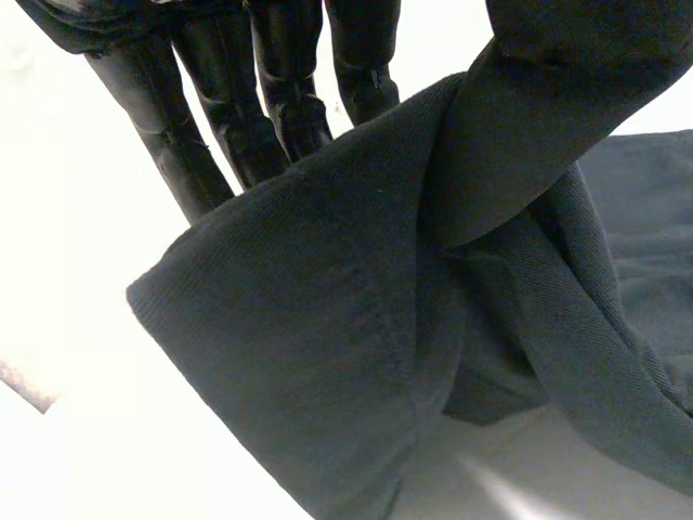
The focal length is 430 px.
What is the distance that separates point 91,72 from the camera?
22.66 inches

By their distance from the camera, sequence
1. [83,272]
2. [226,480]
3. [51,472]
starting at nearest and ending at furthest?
[226,480], [51,472], [83,272]

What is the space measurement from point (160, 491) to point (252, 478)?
105 millimetres

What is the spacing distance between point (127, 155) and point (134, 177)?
3.2 centimetres

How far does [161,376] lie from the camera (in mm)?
602

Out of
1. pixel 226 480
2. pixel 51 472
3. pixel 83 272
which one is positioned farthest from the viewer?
pixel 83 272

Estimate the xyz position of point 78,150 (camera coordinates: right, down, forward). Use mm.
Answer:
(-380, -160, 595)

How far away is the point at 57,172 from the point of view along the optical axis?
594 mm

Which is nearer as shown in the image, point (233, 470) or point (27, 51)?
point (233, 470)

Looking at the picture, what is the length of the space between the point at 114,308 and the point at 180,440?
285 millimetres

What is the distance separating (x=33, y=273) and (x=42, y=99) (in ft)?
0.81

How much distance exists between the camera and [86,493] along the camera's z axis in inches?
18.92

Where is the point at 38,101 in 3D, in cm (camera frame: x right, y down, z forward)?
(-41.3, -21.7, 56.3)

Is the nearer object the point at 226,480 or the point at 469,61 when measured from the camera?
the point at 226,480

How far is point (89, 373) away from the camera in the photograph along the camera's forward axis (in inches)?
26.98

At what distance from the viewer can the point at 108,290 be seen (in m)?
0.66

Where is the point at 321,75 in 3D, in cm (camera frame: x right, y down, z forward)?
(-4.2, -30.2, 67.8)

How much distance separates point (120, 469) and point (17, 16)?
573 mm

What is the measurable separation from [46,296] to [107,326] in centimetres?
9.7

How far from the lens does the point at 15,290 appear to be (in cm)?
61.8

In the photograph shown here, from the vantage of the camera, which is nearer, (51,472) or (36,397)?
(51,472)

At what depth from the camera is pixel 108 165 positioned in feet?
2.01

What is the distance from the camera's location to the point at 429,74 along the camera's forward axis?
74.1 centimetres
